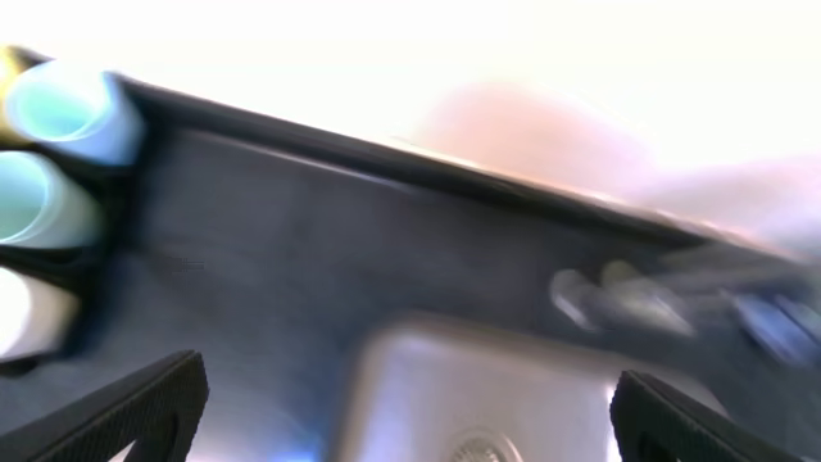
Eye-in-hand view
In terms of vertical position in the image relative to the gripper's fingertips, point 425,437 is further down.
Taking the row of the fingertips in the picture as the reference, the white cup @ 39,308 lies above it.
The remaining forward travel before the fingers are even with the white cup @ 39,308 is 189 mm.
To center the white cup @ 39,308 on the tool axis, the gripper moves 298 mm left and 133 mm down.
